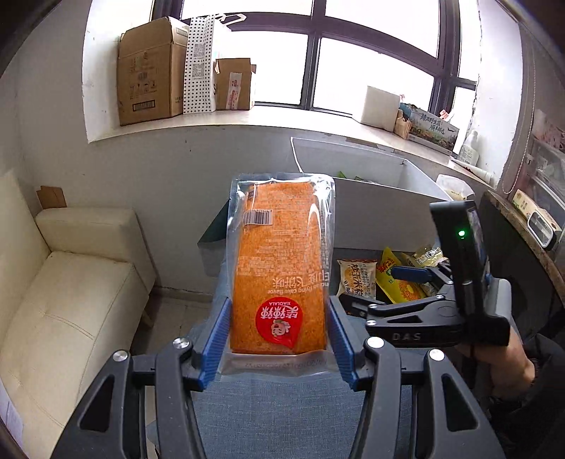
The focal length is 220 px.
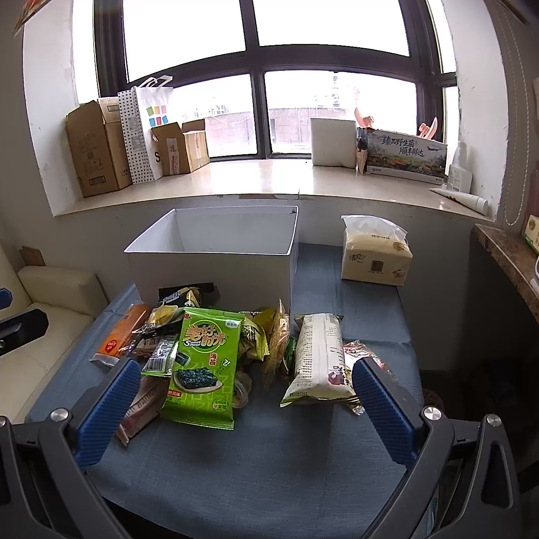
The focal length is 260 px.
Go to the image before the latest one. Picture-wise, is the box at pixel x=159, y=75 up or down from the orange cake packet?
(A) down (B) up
B

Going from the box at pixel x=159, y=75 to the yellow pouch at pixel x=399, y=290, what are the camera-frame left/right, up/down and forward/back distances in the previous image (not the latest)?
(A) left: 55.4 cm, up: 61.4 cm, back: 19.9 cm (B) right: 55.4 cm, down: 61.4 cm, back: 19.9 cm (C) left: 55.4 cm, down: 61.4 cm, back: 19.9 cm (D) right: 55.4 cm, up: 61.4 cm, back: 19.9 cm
B

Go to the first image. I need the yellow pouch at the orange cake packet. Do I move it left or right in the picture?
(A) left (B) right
A

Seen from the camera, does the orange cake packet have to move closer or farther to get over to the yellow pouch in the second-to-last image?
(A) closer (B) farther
B

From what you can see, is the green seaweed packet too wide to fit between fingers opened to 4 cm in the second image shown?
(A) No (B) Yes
B

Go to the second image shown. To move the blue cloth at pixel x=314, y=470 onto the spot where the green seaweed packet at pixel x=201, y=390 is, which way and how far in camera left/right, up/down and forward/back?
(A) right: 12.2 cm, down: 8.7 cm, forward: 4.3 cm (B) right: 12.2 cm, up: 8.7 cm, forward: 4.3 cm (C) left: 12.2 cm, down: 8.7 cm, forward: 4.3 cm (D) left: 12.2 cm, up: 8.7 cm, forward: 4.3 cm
D

